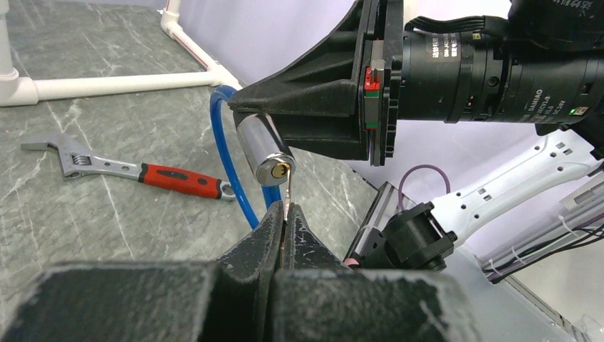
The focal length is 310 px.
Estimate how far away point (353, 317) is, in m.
0.031
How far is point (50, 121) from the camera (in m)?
0.392
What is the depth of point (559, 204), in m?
0.604
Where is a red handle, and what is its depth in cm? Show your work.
Position in the image: (191, 183)
Opposite edges: (142, 171), (220, 190)
Size in the image = sqrt((220 - 142)^2 + (190 - 171)^2) = 80 px
Physical size ≈ 10.4 cm
Distance = focal length * physical size / size in the image = 310 * 10.4 / 80 = 40.3 cm
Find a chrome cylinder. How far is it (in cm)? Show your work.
Position in the image: (269, 156)
Opposite edges: (246, 158), (283, 140)
Size in the image = sqrt((283 - 246)^2 + (158 - 140)^2) = 41 px
Physical size ≈ 2.3 cm
Distance = focal length * physical size / size in the image = 310 * 2.3 / 41 = 17.4 cm
